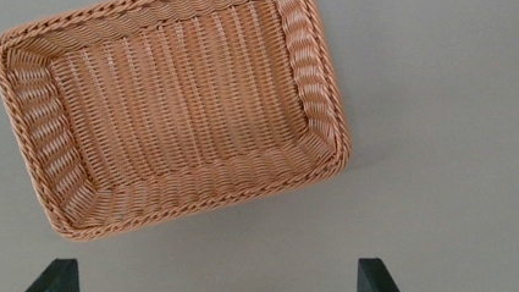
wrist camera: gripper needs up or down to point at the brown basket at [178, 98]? up
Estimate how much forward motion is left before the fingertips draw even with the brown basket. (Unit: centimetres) 39.2 cm
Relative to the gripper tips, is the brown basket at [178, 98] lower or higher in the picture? higher
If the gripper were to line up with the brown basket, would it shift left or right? left
